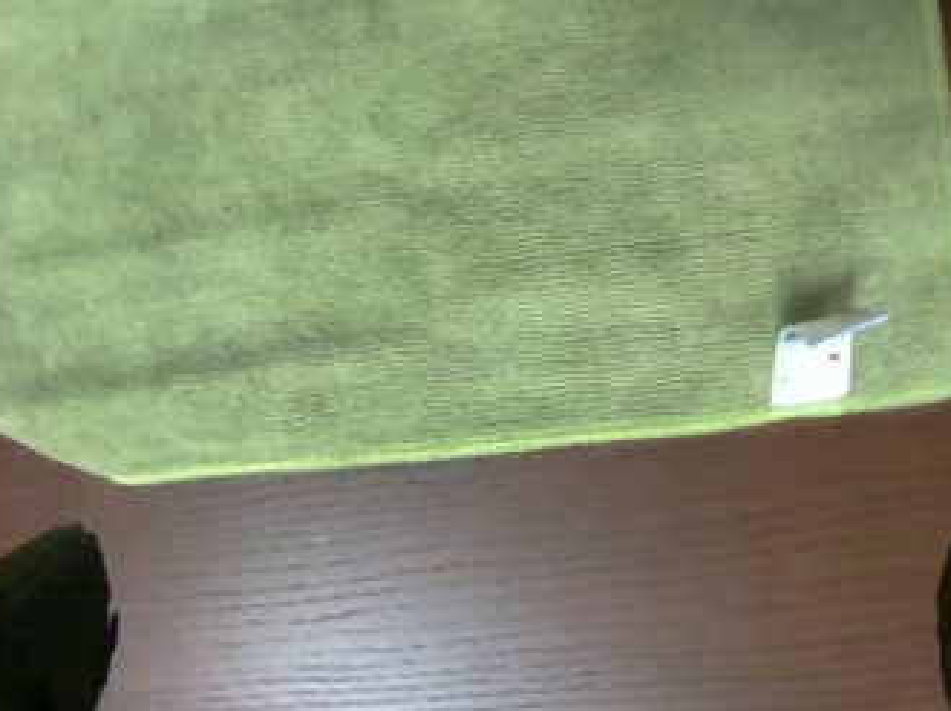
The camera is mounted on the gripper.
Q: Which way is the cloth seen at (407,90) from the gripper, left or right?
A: left
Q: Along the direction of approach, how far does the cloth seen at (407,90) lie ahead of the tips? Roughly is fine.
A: about 192 mm
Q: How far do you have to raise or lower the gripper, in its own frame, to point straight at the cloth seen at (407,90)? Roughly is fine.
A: up: 4 mm
